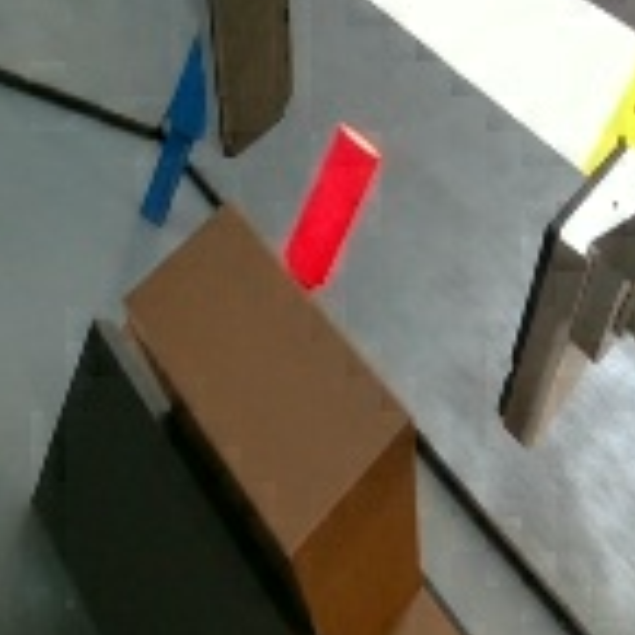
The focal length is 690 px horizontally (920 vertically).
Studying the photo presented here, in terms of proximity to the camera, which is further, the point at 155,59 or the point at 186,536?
the point at 155,59

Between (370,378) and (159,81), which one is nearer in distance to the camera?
(370,378)

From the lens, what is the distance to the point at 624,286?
0.328ft

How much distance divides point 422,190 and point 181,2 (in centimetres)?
22.4

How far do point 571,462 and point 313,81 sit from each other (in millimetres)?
298

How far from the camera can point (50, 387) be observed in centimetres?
24.4

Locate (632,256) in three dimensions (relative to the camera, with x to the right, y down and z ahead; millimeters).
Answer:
(45, -7, 98)

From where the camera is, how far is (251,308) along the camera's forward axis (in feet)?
0.466

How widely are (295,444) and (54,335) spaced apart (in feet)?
0.573

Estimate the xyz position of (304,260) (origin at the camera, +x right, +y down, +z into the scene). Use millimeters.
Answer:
(-6, -20, 329)

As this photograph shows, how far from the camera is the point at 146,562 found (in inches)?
6.72

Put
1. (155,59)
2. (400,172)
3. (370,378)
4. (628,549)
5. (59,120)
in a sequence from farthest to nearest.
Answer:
(155,59) → (400,172) → (59,120) → (628,549) → (370,378)

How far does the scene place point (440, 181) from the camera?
47.6cm

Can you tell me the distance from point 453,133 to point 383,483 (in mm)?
394

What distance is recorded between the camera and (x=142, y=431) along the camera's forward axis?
173 mm

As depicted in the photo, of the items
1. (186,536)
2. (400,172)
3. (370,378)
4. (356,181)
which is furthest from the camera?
(400,172)

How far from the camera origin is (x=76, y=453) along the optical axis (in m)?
0.189

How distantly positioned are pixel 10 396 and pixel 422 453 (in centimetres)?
23.0

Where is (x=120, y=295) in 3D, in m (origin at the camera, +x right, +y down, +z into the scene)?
(-0.092, -0.007, 0.324)

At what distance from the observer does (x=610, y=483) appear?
0.359 meters

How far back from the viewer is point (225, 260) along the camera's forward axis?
149 millimetres

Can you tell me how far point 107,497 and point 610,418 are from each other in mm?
295

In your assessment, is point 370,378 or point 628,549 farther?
point 628,549
